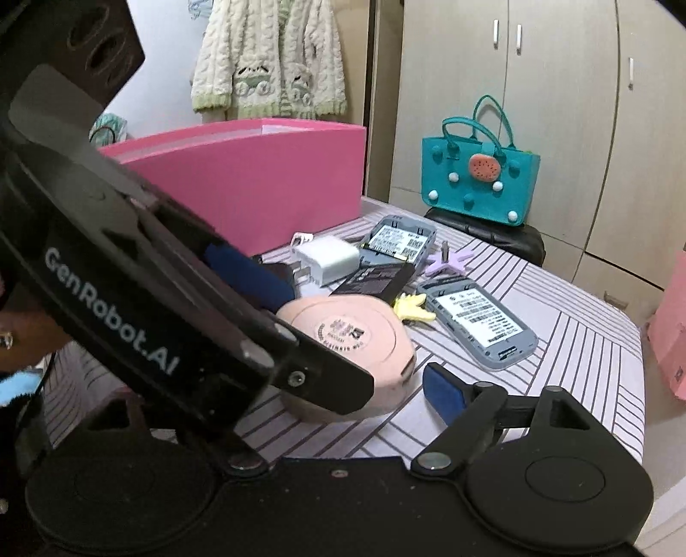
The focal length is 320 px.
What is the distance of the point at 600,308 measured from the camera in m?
0.252

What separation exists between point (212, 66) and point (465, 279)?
996 mm

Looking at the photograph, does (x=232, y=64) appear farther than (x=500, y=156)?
Yes

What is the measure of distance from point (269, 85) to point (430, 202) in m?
0.656

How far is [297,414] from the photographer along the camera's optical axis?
15.2 centimetres

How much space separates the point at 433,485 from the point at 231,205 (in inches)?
9.55

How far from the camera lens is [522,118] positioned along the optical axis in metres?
0.707

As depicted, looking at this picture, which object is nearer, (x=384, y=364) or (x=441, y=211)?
(x=384, y=364)

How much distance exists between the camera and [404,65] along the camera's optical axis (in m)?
0.831

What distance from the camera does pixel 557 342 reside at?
20.7cm

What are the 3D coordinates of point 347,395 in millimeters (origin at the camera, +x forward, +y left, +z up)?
(108, -3, -34)

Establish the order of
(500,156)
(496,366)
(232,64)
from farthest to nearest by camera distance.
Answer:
(232,64) > (500,156) > (496,366)

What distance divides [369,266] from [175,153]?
174 mm

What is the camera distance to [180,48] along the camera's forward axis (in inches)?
40.75

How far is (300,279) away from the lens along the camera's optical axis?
26.1 cm

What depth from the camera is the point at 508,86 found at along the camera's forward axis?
68.4cm

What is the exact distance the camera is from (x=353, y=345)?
0.499 ft

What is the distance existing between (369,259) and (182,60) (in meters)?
1.577

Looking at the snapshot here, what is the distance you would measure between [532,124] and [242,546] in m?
1.031

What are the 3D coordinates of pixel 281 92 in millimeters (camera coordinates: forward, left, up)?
(921, 193, 701)

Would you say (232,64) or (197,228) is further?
(232,64)

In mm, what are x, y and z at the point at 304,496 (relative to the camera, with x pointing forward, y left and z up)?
(48, 6, -35)

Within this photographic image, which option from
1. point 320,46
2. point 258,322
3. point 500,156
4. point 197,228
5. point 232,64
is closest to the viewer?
point 258,322
